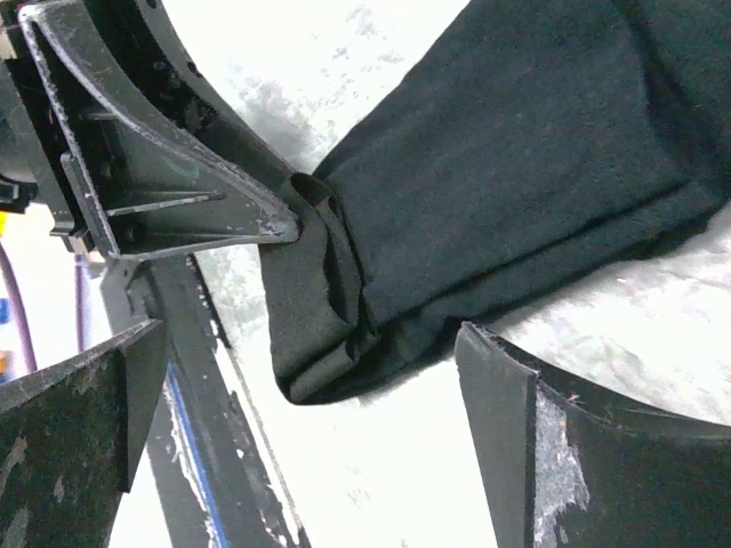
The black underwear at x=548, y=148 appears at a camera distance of 15 centimeters.
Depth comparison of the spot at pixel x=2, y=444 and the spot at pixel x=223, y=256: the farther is the spot at pixel x=223, y=256.
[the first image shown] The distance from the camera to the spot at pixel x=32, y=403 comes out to 8 centimeters.
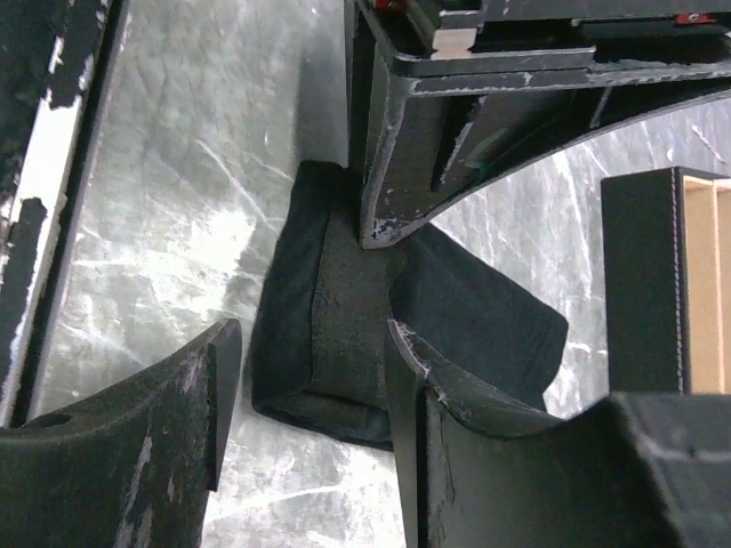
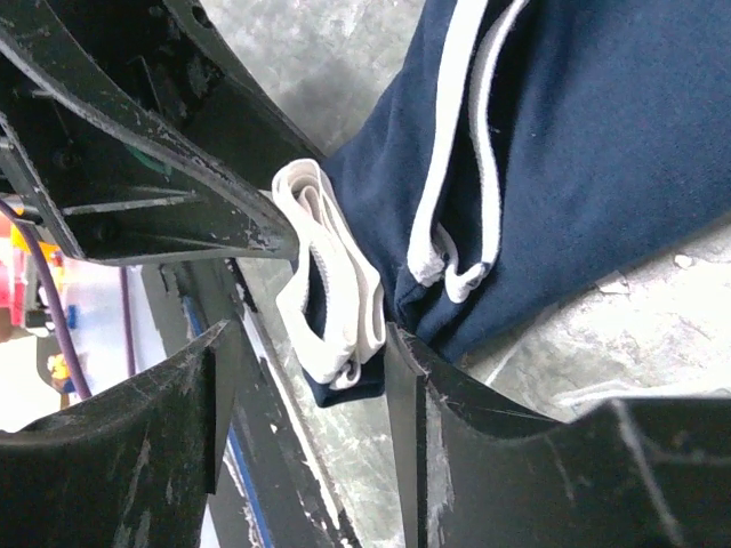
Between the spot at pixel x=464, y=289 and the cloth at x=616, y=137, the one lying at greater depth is the spot at pixel x=464, y=289.
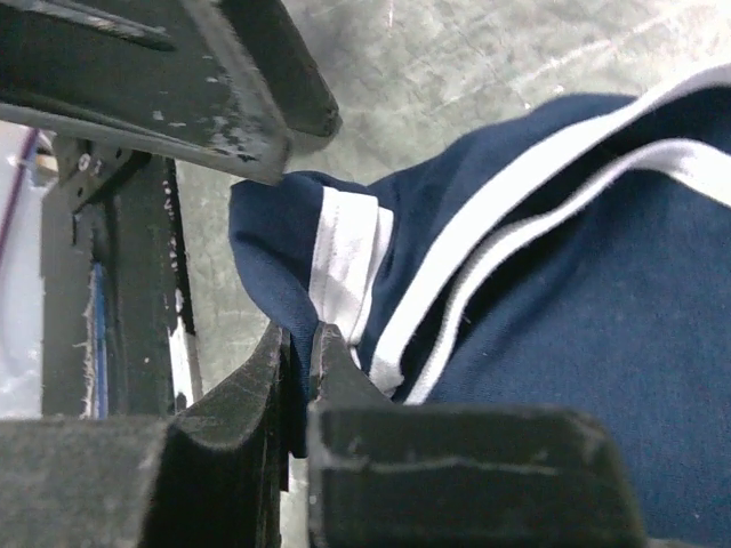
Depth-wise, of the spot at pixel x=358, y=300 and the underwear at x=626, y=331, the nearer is the underwear at x=626, y=331.
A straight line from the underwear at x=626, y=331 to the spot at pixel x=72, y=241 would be 28 centimeters long.
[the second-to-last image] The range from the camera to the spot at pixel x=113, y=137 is 15 centimeters.
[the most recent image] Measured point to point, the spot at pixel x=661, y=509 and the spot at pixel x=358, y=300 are 8 centimeters apart.
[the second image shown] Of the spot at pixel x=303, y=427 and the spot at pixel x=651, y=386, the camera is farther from the spot at pixel x=651, y=386.
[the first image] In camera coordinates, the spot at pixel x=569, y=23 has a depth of 15 centimeters.
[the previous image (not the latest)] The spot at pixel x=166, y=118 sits 19 centimeters from the camera.
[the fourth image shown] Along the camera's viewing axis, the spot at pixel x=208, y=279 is 21 centimeters out.
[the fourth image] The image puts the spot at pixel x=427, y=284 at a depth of 12 centimeters.
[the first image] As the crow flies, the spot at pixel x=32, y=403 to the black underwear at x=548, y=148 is 14 centimeters.
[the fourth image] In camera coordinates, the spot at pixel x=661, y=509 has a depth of 10 centimeters.
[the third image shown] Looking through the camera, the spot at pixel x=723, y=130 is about 9 centimeters away.
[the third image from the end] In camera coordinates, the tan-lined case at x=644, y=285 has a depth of 34 centimeters.
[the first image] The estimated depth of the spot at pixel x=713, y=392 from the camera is 13 centimeters.
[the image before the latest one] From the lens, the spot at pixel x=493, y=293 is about 13 centimeters away.
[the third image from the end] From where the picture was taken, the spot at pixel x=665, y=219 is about 33 centimeters away.
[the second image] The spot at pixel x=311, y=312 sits 18 centimeters from the camera.
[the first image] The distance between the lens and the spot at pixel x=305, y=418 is 24 centimeters.
